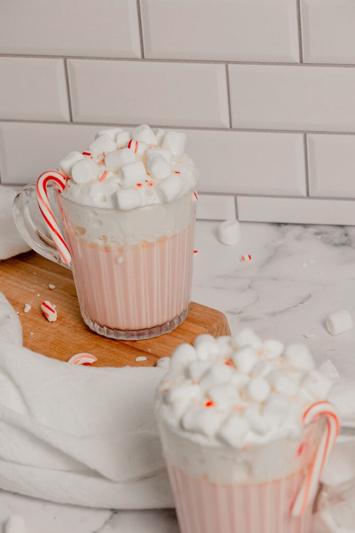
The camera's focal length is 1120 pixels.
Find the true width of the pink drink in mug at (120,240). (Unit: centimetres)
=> 10.1 centimetres.
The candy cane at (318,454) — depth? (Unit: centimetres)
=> 59.2 centimetres.
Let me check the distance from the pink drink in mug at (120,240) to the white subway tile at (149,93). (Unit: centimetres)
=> 23.6 centimetres.
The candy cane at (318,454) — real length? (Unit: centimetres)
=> 6.1 centimetres.
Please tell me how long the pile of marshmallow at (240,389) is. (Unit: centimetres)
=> 9.1 centimetres.
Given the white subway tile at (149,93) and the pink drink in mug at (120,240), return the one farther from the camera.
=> The white subway tile.
